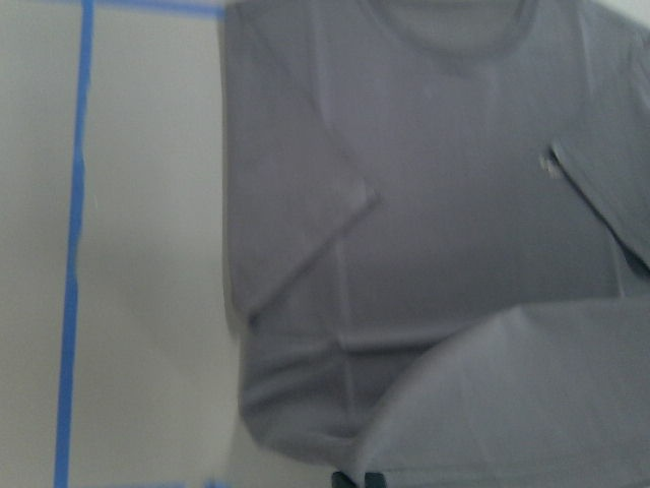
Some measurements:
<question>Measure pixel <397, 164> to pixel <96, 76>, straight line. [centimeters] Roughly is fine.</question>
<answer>27 centimeters</answer>
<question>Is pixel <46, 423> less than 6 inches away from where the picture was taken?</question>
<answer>no</answer>
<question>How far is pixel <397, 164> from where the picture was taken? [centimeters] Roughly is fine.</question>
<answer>The camera is 44 centimeters from pixel <397, 164>.</answer>
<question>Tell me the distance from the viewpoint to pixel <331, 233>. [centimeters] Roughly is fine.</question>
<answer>Approximately 42 centimeters.</answer>
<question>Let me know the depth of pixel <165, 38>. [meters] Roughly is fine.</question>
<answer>0.41 meters from the camera.</answer>
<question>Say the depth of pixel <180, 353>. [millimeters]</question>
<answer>387 millimeters or so.</answer>
